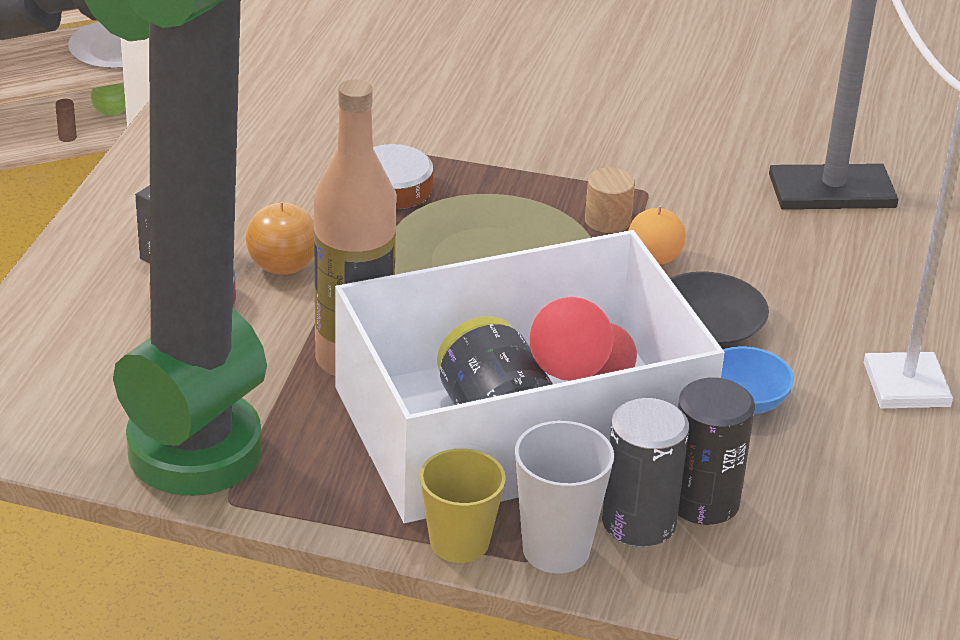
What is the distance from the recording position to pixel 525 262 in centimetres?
199.0

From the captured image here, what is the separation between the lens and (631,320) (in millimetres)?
2056

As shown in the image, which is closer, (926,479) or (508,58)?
(926,479)

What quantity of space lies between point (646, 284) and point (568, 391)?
8.34 inches

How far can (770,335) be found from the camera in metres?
2.097

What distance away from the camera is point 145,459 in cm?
186.1

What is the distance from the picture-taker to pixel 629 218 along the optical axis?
2.228 metres

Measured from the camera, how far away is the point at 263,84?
2.443 m

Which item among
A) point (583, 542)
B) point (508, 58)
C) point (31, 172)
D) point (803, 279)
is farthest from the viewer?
point (31, 172)

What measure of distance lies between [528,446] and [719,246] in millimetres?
509

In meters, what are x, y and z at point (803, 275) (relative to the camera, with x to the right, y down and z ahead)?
(0.336, -0.046, 2.182)

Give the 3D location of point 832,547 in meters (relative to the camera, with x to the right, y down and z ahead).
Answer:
(0.311, 0.201, 1.855)

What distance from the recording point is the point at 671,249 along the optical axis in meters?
2.154

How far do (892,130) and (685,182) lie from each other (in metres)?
0.277

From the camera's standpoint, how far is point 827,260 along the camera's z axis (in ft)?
7.234

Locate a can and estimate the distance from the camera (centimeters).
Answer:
(715,449), 181.3 centimeters

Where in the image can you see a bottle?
[350,216]

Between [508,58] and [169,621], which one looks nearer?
[508,58]

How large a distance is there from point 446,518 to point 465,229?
50.8cm
